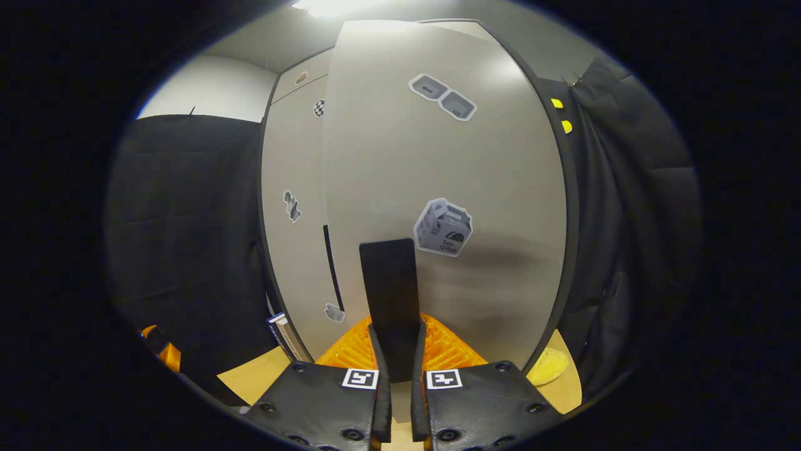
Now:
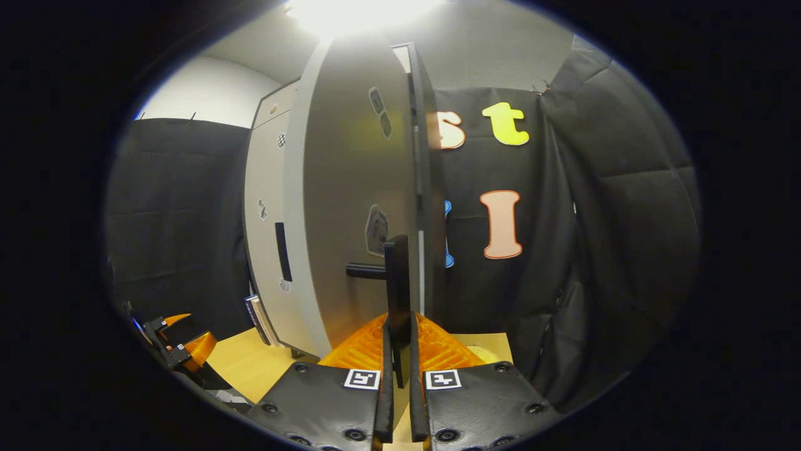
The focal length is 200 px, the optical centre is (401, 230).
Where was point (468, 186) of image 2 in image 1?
hidden
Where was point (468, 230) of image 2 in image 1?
hidden
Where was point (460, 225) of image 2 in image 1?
hidden
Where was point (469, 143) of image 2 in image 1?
hidden
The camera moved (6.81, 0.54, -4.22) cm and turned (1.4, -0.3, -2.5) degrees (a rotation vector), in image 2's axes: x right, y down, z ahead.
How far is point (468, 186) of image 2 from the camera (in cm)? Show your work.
In image 1: hidden, so can't triangulate
Depth: about 80.4 cm
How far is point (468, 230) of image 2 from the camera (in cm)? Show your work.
In image 1: hidden, so can't triangulate
Depth: about 81.0 cm
